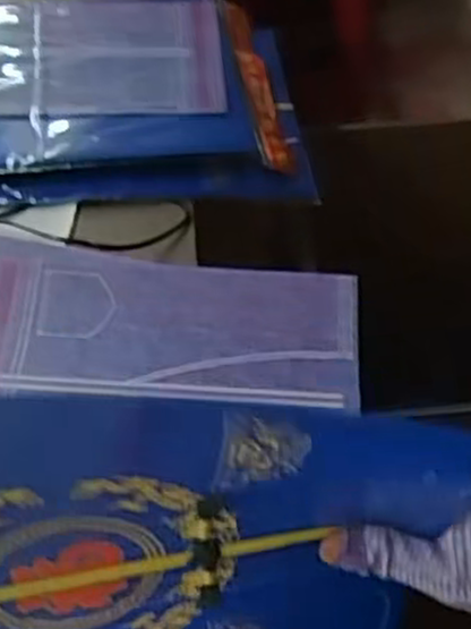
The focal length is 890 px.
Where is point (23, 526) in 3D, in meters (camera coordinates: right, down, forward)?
(-0.083, 0.083, 0.349)

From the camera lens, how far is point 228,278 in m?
0.67

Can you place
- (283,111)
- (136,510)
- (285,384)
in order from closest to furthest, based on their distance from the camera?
1. (136,510)
2. (285,384)
3. (283,111)

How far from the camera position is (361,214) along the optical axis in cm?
120.3

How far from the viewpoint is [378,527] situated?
399 mm

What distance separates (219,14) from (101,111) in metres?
0.25

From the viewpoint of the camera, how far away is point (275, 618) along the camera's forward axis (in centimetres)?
44.2

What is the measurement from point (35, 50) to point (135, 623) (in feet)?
2.17

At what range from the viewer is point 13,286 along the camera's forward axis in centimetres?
67.2

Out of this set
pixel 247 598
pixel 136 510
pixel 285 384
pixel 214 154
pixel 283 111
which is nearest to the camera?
pixel 136 510

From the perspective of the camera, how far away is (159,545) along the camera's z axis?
0.38 m

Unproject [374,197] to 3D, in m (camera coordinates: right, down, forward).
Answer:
(0.183, -0.154, 1.173)

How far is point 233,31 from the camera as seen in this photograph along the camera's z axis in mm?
1012

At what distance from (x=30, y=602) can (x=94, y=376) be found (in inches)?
10.08

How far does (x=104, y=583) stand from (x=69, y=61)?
0.64 metres

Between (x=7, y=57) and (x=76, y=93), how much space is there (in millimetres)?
109

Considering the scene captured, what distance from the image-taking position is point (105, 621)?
41.2cm

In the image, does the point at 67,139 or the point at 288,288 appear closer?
the point at 288,288

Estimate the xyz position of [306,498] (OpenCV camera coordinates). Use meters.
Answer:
(0.031, 0.082, 0.395)

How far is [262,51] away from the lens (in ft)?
3.24

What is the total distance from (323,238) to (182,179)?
1.507 ft

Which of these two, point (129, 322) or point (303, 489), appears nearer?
point (303, 489)

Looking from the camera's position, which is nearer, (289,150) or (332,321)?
(332,321)
